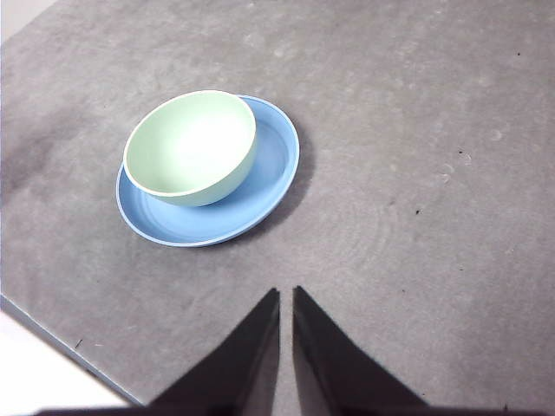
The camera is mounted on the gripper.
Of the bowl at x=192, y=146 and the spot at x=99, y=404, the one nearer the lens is the spot at x=99, y=404.
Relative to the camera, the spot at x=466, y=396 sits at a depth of two hundred seventy-six millimetres.
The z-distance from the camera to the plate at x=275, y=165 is four hundred seventeen millimetres.
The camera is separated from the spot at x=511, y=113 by four hundred two millimetres.
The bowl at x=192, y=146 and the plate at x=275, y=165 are one hundred millimetres apart.
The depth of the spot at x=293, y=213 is three hundred eighty-six millimetres.
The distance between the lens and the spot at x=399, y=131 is four hundred seventeen millimetres.
